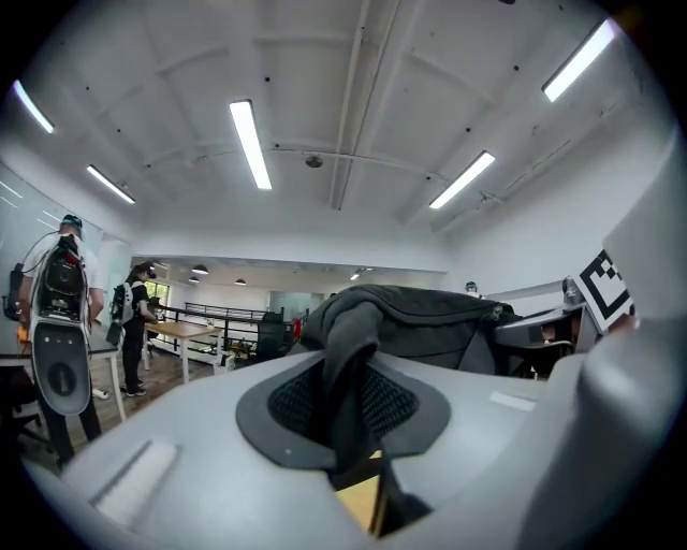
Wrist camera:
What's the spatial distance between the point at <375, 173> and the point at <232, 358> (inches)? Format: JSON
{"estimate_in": 157.4}
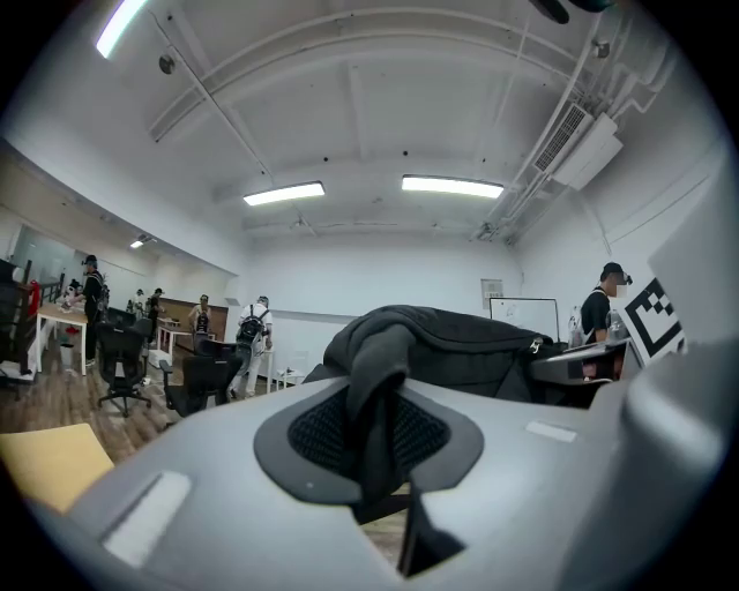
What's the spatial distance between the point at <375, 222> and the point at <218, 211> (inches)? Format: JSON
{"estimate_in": 120.7}
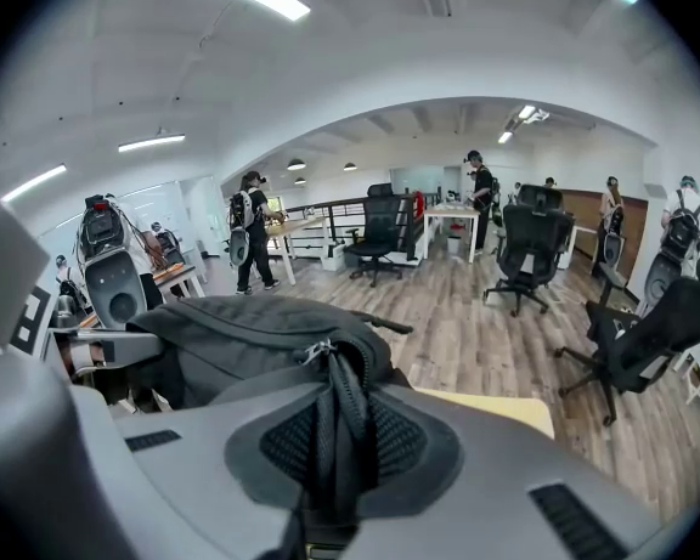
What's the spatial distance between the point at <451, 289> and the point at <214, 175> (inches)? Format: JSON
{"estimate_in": 217.4}
